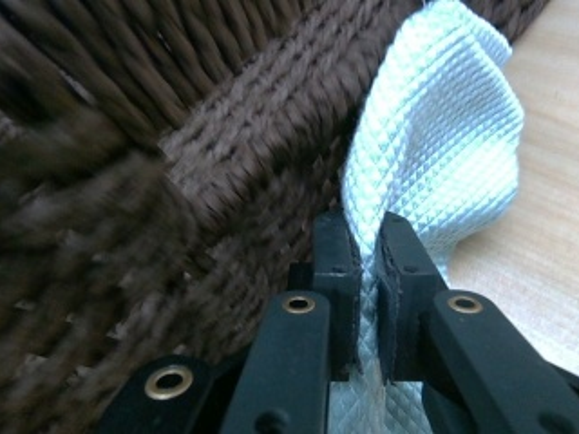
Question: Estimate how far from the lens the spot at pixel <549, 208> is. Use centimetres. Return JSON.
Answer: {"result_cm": 13.7}

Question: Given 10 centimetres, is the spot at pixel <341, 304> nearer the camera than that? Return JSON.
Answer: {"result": true}

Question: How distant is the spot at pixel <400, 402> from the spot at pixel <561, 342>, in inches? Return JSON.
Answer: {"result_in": 2.6}

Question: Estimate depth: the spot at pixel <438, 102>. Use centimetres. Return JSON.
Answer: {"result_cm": 9.4}

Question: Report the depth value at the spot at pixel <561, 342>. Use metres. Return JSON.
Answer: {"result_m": 0.115}

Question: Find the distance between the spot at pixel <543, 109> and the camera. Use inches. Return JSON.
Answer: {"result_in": 6.3}

